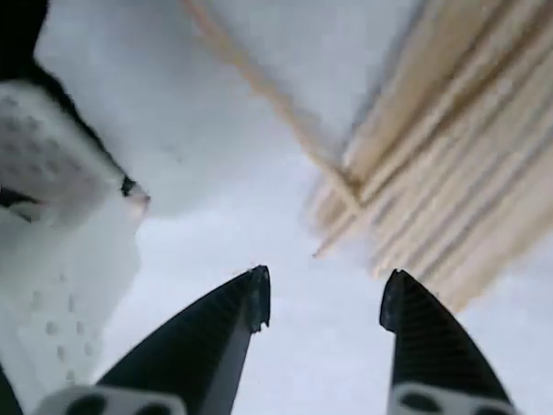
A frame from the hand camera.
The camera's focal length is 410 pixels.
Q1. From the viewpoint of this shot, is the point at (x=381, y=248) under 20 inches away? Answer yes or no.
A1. yes

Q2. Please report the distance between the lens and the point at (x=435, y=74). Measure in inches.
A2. Around 7.3 inches.

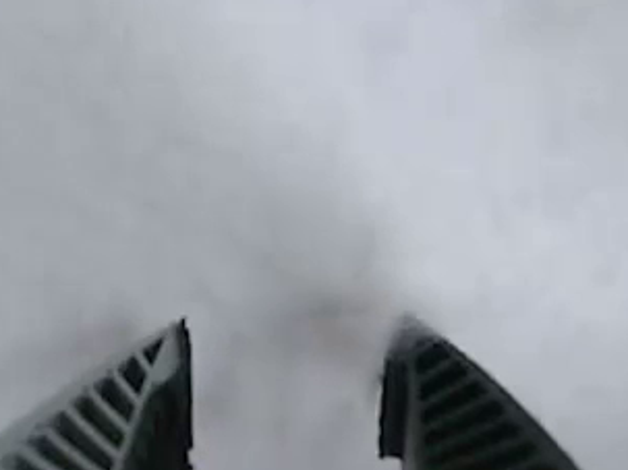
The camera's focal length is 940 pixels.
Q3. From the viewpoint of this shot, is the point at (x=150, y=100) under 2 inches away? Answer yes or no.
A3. no

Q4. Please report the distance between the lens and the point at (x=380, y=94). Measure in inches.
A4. Around 4.2 inches.

